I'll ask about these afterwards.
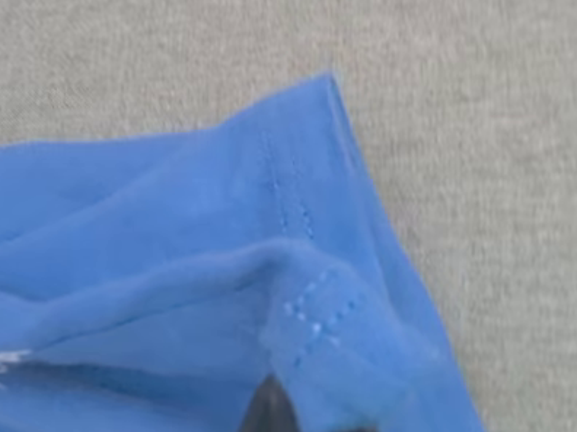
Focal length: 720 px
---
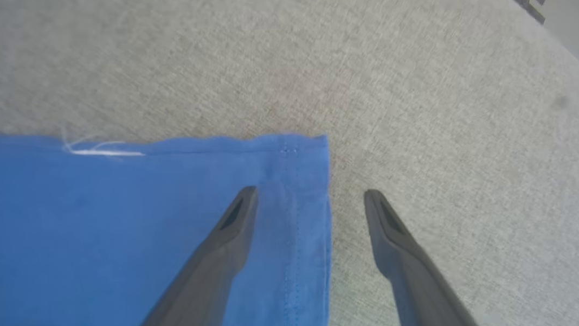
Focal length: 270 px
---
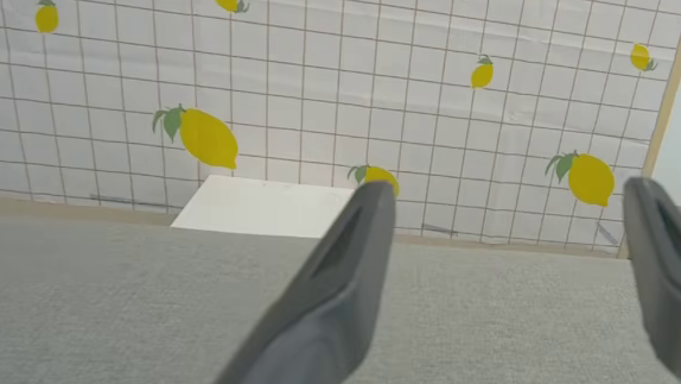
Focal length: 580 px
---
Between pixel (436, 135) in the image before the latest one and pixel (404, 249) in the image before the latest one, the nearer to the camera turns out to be pixel (404, 249) in the image before the latest one.
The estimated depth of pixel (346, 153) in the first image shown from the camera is 6.7 inches.
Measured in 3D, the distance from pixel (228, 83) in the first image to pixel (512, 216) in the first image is 3.6 inches.
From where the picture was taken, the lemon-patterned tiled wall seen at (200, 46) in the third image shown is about 33.8 inches away.
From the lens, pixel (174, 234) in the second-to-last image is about 4.3 inches away.
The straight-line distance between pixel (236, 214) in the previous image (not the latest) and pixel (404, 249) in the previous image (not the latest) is 2.1 inches.
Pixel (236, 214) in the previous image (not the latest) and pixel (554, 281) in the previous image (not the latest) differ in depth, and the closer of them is pixel (236, 214) in the previous image (not the latest).
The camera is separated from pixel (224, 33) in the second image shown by 4.6 inches.
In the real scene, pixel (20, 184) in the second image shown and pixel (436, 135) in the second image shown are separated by 7.1 inches, point to point.
